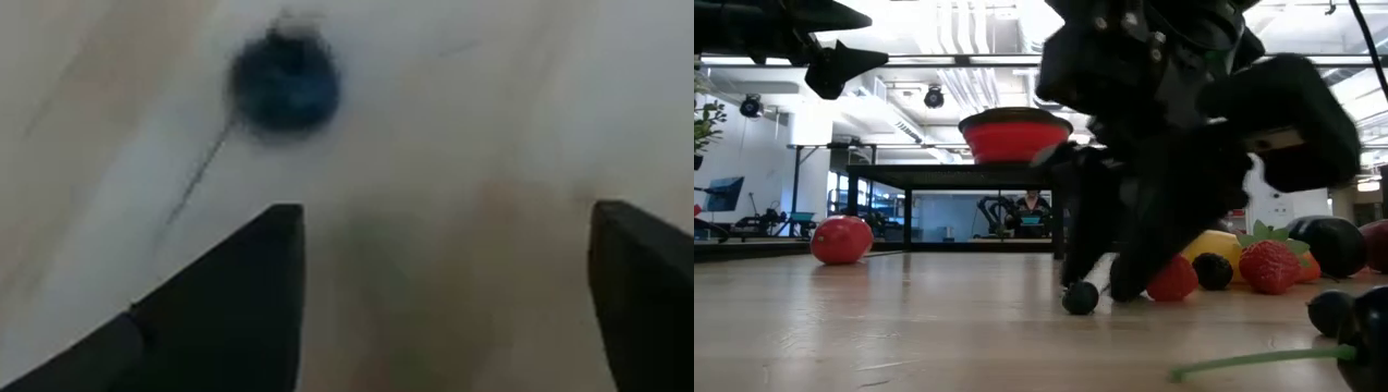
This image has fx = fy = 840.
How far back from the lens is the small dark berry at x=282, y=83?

roughly 10.7 centimetres

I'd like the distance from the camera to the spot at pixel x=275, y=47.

roughly 10.9 centimetres

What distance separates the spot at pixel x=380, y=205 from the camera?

roughly 11.1 centimetres

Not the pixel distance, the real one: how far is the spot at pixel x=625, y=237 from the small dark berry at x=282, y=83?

roughly 4.6 centimetres

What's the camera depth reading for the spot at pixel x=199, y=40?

roughly 11.3 centimetres

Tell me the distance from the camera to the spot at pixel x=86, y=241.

roughly 11.2 centimetres

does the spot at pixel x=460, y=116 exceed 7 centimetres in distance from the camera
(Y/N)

Y

